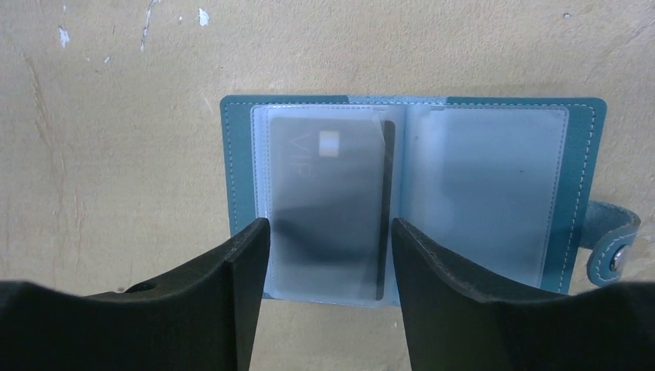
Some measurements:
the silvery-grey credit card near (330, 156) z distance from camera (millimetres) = 144
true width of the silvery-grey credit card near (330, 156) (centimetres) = 5.3
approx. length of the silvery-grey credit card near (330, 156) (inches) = 3.2
